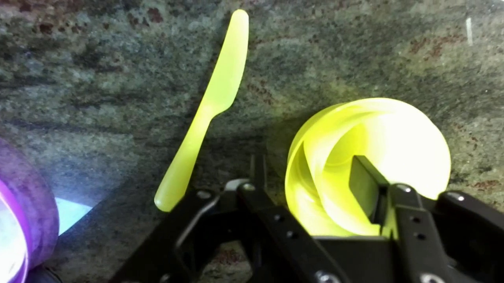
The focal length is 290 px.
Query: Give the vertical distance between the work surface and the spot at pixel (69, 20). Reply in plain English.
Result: Measured up from the work surface, the spot at pixel (69, 20) is at 0.0 cm.
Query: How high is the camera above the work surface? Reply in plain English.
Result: The lens's height over the work surface is 23.1 cm.
